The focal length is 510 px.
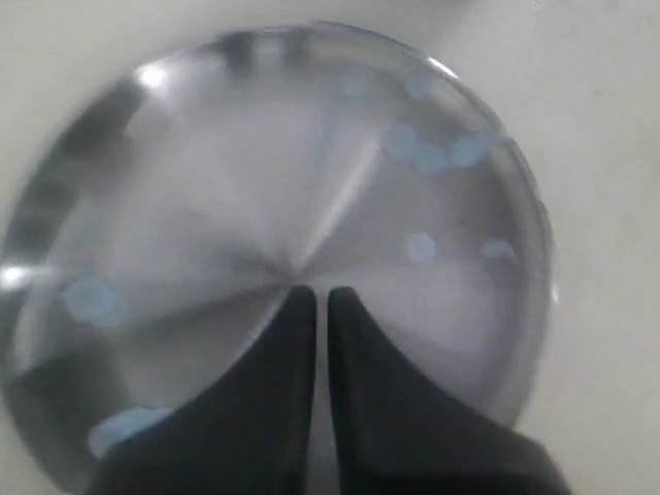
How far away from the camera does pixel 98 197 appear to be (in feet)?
0.623

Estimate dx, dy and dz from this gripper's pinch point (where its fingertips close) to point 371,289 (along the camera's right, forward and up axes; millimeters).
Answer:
(15, 79, 7)

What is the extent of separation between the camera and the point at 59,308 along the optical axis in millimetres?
183

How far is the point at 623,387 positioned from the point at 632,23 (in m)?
0.158

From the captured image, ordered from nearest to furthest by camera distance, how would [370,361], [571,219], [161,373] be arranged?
[370,361]
[161,373]
[571,219]

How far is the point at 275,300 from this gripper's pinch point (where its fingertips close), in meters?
0.077

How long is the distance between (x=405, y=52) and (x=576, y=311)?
128 mm

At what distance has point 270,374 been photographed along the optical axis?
0.082 metres

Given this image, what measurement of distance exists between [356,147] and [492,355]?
0.098m

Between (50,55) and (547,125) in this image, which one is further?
(547,125)

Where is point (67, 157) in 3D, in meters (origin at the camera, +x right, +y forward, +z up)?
(-0.096, 0.188, 0.025)

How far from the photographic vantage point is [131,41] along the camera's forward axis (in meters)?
0.199

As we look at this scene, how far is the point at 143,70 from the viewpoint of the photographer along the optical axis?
19.5cm

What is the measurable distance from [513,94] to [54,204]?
0.187 m

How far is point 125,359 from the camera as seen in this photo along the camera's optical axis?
7.28 inches

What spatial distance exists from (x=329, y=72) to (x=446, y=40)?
54mm

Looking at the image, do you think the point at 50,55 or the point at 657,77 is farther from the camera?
the point at 657,77

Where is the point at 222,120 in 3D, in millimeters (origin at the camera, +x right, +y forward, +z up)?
(-41, 199, 41)

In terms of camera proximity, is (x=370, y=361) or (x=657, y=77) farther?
(x=657, y=77)

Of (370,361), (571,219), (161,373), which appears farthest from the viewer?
(571,219)

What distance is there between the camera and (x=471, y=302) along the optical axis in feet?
0.661

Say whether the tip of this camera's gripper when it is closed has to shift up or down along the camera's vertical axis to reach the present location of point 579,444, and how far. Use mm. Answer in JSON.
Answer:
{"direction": "down", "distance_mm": 56}

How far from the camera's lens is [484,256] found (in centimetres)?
20.4

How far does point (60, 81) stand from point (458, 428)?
0.634 feet

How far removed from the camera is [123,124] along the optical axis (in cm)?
19.2

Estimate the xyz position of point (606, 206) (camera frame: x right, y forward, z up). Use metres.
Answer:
(0.118, 0.216, 0.008)

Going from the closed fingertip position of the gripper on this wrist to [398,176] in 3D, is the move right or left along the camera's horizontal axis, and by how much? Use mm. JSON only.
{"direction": "right", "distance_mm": 27}
